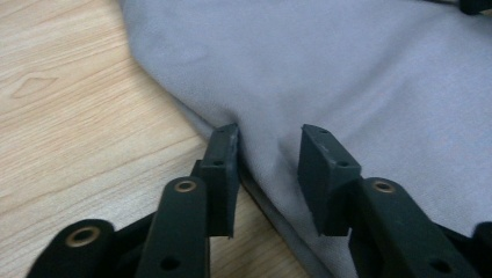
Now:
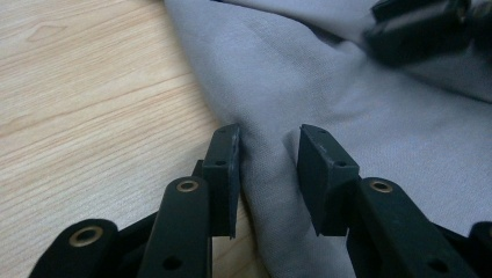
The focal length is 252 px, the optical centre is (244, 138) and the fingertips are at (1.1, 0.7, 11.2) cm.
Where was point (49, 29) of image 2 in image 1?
[37, 82]
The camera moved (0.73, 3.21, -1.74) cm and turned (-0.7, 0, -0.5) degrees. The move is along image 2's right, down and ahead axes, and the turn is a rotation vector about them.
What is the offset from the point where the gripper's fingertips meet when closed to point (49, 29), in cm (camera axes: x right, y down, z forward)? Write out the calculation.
Same point in image 1: (37, 82)
Lens distortion: small
With the camera's turn undone = (37, 82) rotated by (0.7, 0, 0.5) degrees = (37, 77)
Parallax in y = 77 - 29 = 48 px
Pixels from centre = 77 - 138 = -61 px
Depth = (focal length * move down - pixels from centre * move ahead) / parallax = (252 * 3.21 - (-61) * (-1.74)) / 48 = (808.92 - 106.14) / 48 = 702.78 / 48 = 14.6 cm
Right of the camera ≈ -11.5 cm
Down from the camera ≈ -6.4 cm
Offset = (right, down, depth) - fingertips = (-11.5, -6.4, 14.6) - (1.1, 0.7, 11.2) = (-12.6, -7.1, 3.4) cm
Between the fingers? no
